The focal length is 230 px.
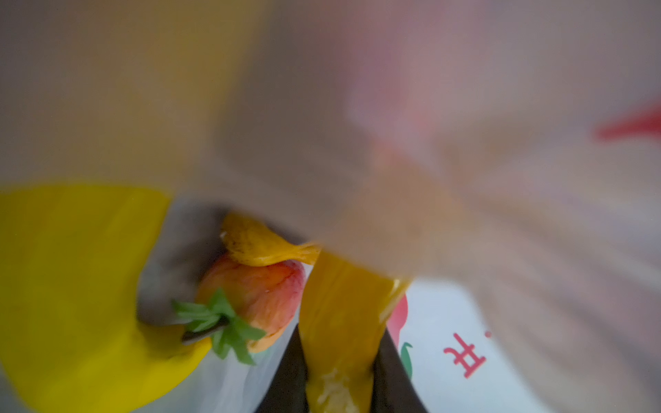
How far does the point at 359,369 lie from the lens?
0.069 metres

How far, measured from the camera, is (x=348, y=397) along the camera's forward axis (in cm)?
7.0

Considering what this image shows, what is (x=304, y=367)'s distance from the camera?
0.073 meters

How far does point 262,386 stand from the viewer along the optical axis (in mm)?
186

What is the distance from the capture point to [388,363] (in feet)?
0.243
